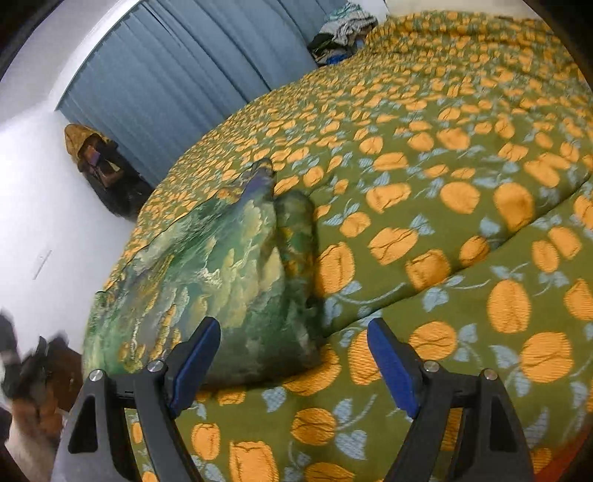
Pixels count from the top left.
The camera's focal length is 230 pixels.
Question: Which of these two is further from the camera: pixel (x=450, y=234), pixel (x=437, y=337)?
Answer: Pixel (x=450, y=234) is the more distant one.

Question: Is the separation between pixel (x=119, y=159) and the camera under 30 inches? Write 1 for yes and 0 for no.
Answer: 0

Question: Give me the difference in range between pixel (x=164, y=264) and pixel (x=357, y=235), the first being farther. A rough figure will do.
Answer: 2 inches behind.

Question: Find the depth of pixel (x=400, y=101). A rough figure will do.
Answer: Approximately 14 inches.

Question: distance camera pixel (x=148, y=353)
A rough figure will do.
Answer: Depth: 7 inches.

